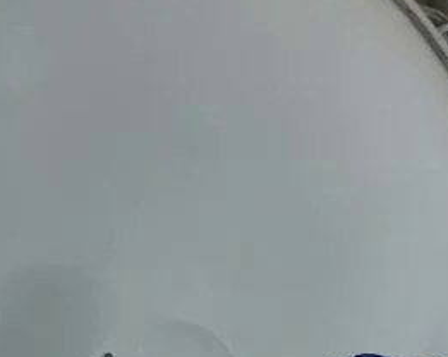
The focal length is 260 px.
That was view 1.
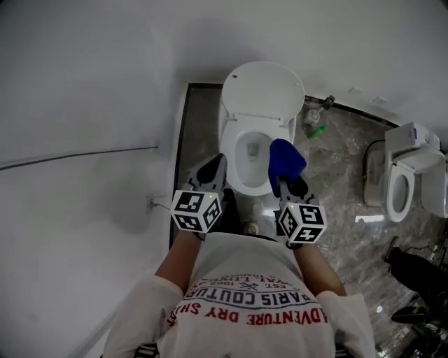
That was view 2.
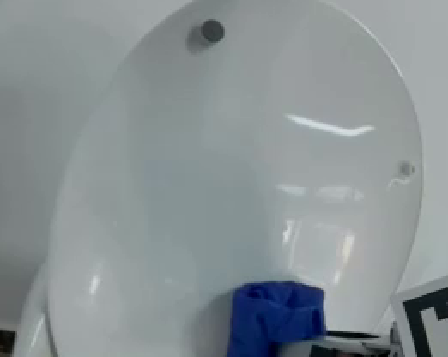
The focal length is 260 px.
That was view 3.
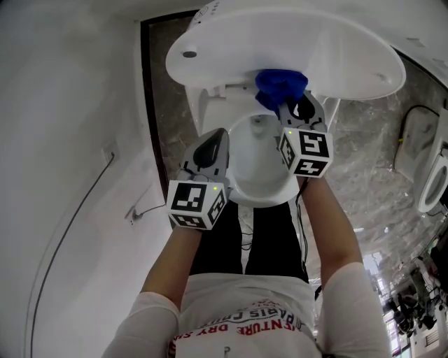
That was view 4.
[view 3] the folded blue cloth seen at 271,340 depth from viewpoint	198 mm
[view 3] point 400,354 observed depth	113 mm
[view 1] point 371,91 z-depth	1131 mm
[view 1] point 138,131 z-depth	716 mm
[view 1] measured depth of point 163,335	439 mm
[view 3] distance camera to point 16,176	403 mm
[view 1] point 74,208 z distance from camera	628 mm
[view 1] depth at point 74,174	637 mm
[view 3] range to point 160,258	198 mm
